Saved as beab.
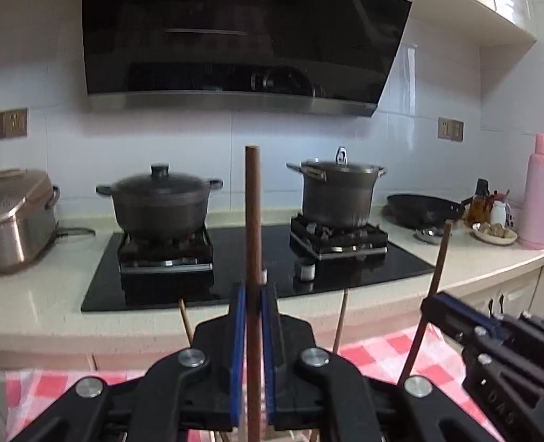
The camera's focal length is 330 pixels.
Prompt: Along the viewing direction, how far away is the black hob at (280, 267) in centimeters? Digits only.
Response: 75.8

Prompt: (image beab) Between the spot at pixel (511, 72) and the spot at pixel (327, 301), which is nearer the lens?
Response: spot at pixel (327, 301)

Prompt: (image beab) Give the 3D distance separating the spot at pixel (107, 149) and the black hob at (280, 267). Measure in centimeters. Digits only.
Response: 65.1

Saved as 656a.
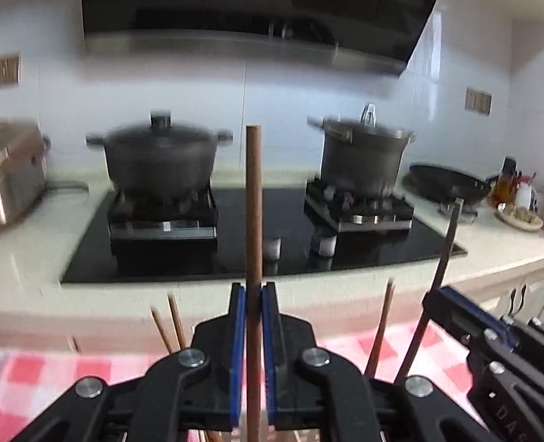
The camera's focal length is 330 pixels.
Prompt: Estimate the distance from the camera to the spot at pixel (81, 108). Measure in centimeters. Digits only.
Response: 79.1

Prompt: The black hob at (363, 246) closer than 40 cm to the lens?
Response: no

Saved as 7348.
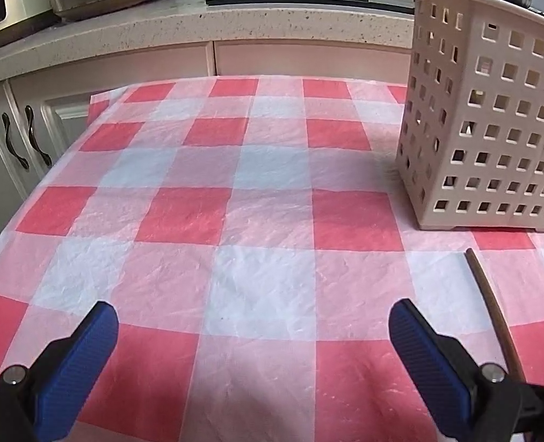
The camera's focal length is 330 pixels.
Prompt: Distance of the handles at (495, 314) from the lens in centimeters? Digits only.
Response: 15.2

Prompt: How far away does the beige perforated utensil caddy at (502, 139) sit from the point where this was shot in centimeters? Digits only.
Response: 15.1

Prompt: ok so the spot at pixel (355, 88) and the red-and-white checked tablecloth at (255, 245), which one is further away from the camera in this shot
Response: spot at pixel (355, 88)

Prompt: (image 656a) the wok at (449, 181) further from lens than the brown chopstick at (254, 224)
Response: yes

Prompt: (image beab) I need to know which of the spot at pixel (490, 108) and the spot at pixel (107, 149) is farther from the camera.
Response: spot at pixel (490, 108)

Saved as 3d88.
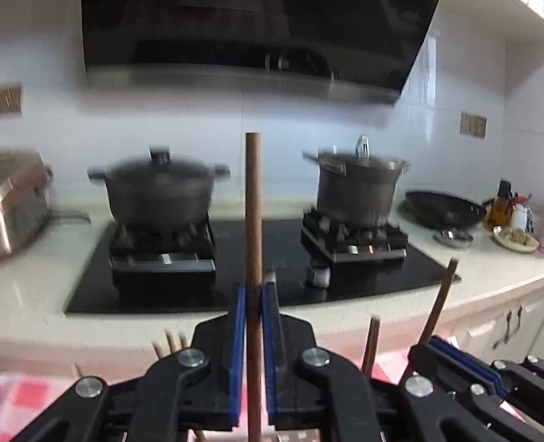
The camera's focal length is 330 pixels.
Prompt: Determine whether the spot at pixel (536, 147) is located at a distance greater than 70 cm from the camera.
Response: yes

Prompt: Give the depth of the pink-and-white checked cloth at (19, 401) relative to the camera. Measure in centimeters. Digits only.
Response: 34.8

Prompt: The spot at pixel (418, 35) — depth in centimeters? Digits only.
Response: 77.7

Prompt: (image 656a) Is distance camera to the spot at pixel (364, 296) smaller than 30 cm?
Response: no

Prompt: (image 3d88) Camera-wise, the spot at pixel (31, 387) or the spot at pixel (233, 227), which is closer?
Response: spot at pixel (31, 387)

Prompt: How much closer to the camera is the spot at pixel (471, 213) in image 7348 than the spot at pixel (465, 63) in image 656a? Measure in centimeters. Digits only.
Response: 87.0

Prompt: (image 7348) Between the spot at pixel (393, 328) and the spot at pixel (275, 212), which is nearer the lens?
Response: spot at pixel (393, 328)

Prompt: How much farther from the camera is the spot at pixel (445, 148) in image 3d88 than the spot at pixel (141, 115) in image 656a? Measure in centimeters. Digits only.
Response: 33.4

